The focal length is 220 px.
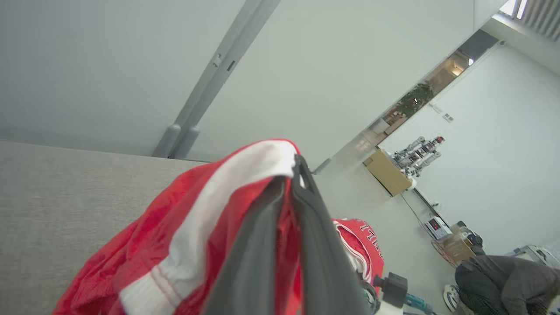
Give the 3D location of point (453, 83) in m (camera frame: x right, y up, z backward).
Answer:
(2.652, 1.010, -3.194)

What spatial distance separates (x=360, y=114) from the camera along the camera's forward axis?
1.09m

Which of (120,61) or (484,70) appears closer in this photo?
(120,61)

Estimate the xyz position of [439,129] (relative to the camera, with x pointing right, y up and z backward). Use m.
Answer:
(2.468, 0.296, -3.243)

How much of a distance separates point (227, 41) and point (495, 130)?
152.85 inches

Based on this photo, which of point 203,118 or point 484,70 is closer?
point 203,118

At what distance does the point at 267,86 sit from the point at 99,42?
432 millimetres

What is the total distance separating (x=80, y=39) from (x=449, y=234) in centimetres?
348.4

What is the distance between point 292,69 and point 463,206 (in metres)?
3.66

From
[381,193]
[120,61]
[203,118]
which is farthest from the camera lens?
[381,193]

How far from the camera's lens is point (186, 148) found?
74.1cm

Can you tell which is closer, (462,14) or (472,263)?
(462,14)

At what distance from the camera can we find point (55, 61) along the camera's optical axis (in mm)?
392

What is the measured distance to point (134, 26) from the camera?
1.356 ft

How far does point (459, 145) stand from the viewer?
121.01 inches

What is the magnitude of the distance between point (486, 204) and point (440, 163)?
78.6cm

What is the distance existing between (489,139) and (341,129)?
312.9 centimetres

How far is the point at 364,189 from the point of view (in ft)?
7.25

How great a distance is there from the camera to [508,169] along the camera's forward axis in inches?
107.80

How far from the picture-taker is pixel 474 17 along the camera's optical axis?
76.3 cm

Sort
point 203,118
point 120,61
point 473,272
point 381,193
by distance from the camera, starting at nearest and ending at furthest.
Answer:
point 120,61, point 203,118, point 473,272, point 381,193

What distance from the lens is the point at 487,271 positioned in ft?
5.05

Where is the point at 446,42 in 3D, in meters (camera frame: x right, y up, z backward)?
(0.694, 0.445, -0.862)
